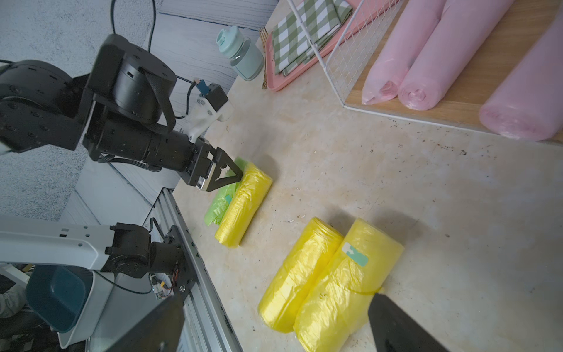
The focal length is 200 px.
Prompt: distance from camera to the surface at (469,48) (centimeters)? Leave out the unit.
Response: 19.3

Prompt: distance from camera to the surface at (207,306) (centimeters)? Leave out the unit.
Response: 37.6

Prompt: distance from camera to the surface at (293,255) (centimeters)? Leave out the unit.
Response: 24.5

